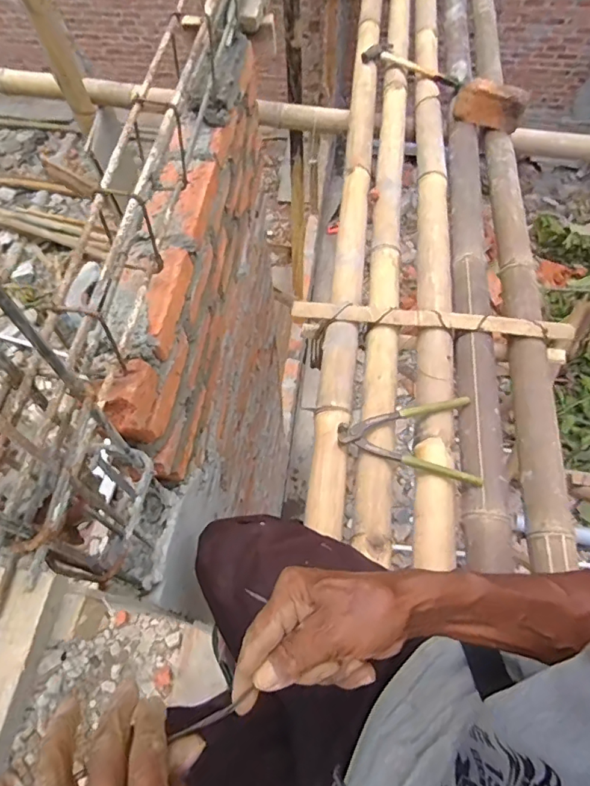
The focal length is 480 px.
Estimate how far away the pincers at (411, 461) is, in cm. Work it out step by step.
Endpoints: (338, 429), (481, 485)
True span: about 23.8 cm
Span in pixels = sqrt((481 - 338)^2 + (485 - 429)^2) = 154 px
Depth = focal length * true span / span in pixels = 480 * 23.8 / 154 = 74.2 cm
